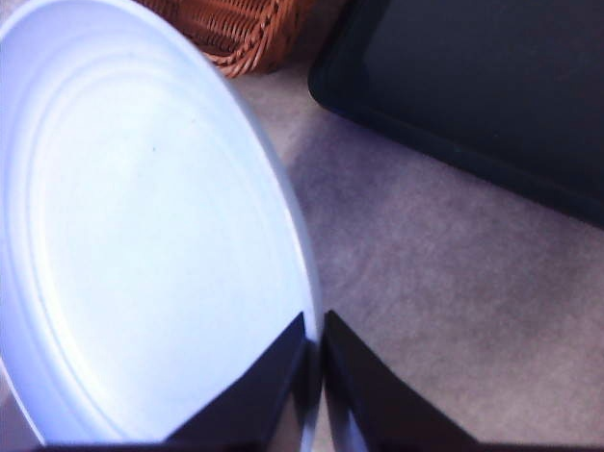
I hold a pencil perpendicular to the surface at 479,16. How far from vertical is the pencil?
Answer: approximately 0 deg
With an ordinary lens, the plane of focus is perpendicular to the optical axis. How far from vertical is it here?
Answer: approximately 61 deg
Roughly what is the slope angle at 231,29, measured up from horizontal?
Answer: approximately 2 deg
